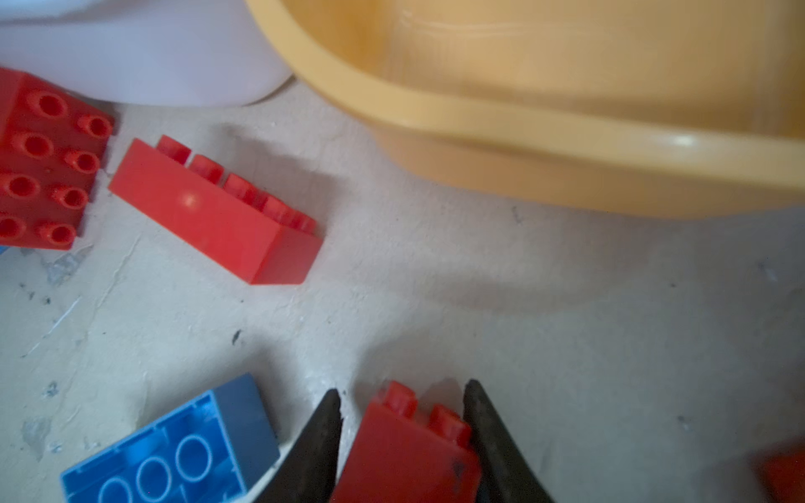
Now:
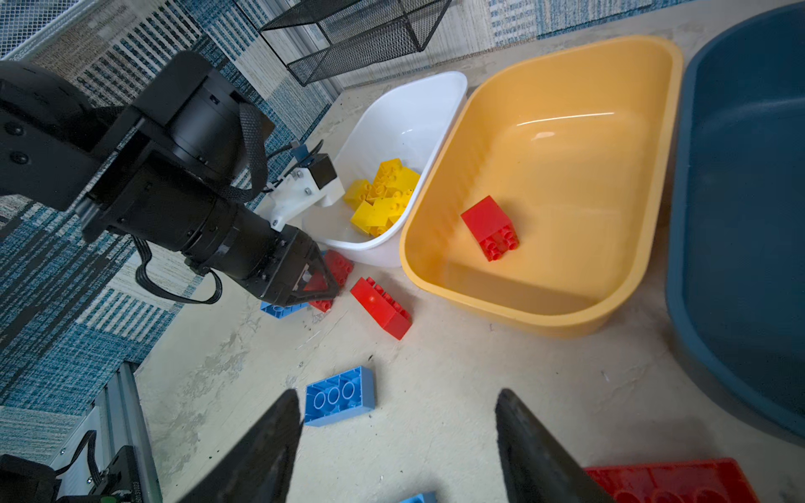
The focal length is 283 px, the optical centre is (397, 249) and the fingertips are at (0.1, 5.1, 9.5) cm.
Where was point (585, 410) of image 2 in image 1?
[736, 346]
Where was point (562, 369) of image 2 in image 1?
[682, 275]
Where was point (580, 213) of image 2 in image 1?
out of view
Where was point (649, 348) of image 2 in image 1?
out of view
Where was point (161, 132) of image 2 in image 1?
out of view
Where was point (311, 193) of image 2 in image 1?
out of view
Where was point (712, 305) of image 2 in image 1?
out of view
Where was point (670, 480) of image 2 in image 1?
out of view
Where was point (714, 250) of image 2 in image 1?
out of view
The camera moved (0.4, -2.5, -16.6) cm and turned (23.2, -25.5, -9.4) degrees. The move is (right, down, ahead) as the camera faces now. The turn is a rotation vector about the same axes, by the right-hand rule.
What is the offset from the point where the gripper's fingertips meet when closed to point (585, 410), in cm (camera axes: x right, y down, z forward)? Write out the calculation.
Same point in image 1: (736, 346)
Lens distortion: small
Corrected for the turn = (736, 346) rotated by (-23.2, 25.5, 9.4) degrees = (2688, 1596)
Parallax in x = 2688 - 585 = 2103 px
Pixels from centre = 2688 - 397 = 2291 px
Depth = (focal length × move right - pixels from centre × move ahead) / parallax = (283 × 0.4 - 2291 × (-16.6)) / 2103 = (113.2 - (-38030.6)) / 2103 = 38143.8 / 2103 = 18.1 cm
Right of the camera ≈ 12.1 cm
Down from the camera ≈ 9.6 cm
Offset = (right, down, depth) - fingertips = (12.1, 9.6, 18.1) - (0.1, 5.1, 9.5) = (12.0, 4.5, 8.6) cm
Between the fingers? no
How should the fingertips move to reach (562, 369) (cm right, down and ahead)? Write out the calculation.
Same point in image 1: (682, 275)
Lens distortion: small
Corrected for the turn = (682, 275) rotated by (-23.2, 25.5, 9.4) degrees = (1442, 718)
Parallax in x = 1442 - 562 = 880 px
Pixels from centre = 1442 - 397 = 1045 px
Depth = (focal length × move right - pixels from centre × move ahead) / parallax = (283 × 0.4 - 1045 × (-16.6)) / 880 = (113.2 - (-17347)) / 880 = 17460.2 / 880 = 19.8 cm
Right of the camera ≈ 11.6 cm
Down from the camera ≈ 7.8 cm
Offset = (right, down, depth) - fingertips = (11.6, 7.8, 19.8) - (0.1, 5.1, 9.5) = (11.5, 2.7, 10.3) cm
Between the fingers? no
